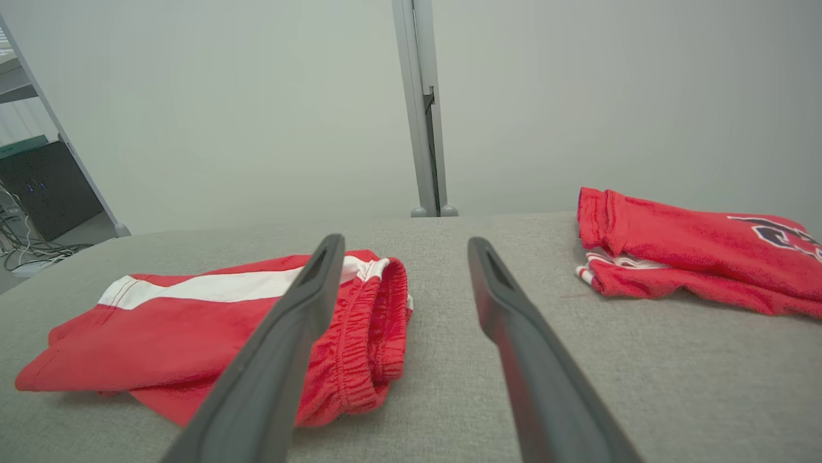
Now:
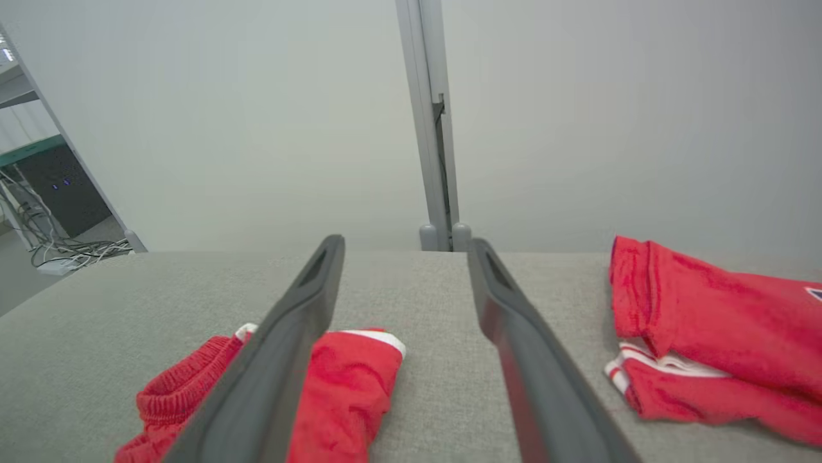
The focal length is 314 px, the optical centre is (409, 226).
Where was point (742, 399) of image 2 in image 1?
[676, 277]
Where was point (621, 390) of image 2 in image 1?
[588, 281]
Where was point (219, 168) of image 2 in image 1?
[219, 158]
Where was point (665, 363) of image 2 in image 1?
[621, 261]
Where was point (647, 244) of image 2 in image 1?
[606, 192]
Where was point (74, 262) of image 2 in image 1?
[53, 264]
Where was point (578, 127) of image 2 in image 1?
[550, 115]
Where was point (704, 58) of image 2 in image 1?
[650, 56]
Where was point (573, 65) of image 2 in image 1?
[543, 62]
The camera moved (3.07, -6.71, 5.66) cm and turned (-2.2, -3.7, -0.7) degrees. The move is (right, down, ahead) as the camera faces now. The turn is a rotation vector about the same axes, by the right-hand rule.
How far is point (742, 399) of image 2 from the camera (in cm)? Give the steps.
Same point in image 1: (676, 277)
Lens distortion: too large to triangulate
Estimated depth ≈ 17.0 cm
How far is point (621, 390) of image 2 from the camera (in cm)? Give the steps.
Same point in image 1: (588, 281)
Lens distortion: small
Without the rotation = (588, 281) rotated by (2.2, 3.7, 0.7) degrees = (614, 273)
Parallax in y = 273 - 390 = -117 px
Pixels from centre = 273 - 226 = 47 px
Depth = (focal length * move down - pixels from centre * move ahead) / parallax = (314 * (-6.71) - 47 * 5.66) / (-117) = (-2106.94 - 266.02) / (-117) = -2372.96 / (-117) = 20.3 cm
